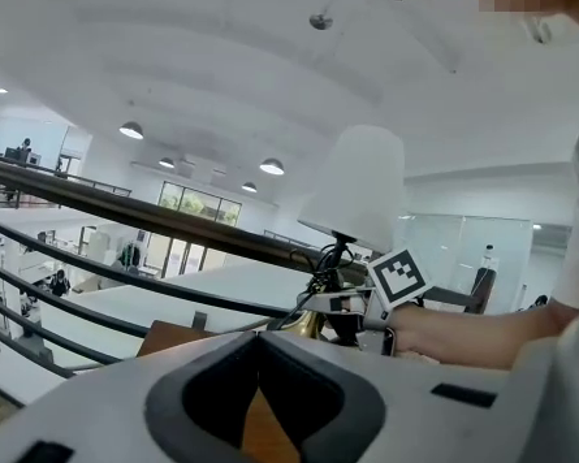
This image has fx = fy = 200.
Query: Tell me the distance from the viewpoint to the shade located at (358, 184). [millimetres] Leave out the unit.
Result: 281
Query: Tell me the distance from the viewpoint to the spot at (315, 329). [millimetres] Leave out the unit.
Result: 316
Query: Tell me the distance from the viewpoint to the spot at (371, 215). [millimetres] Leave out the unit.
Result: 276
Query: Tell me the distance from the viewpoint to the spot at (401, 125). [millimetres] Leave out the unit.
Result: 2485
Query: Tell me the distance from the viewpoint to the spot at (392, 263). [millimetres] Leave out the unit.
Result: 245
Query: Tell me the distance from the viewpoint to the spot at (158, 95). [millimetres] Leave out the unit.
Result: 3317
